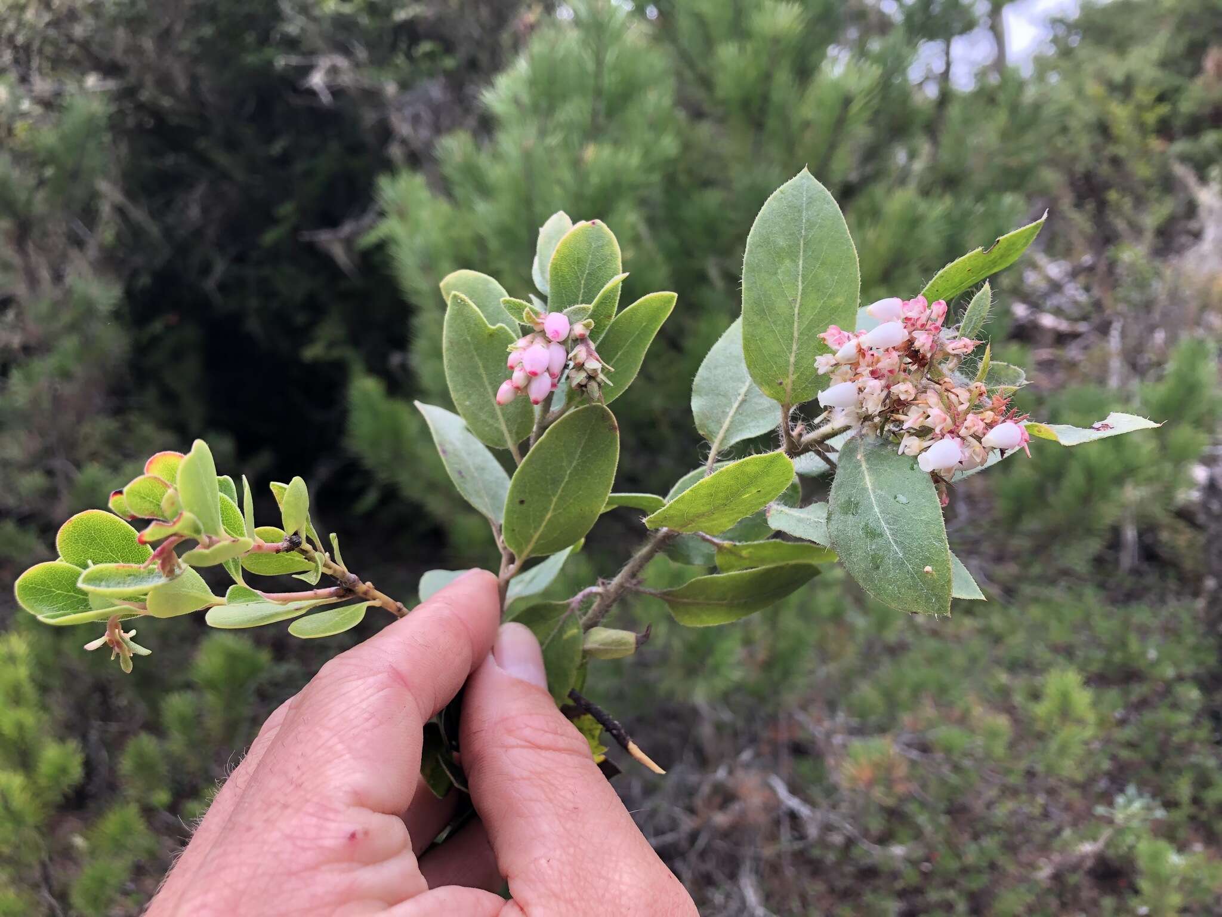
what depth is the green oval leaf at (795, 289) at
about 19.5 centimeters

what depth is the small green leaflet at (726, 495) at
about 19.6 centimeters

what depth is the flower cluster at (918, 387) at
about 18.5 centimeters

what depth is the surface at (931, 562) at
about 17.4 centimeters

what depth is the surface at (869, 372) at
about 18.3 centimeters

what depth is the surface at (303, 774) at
about 20.5 centimeters

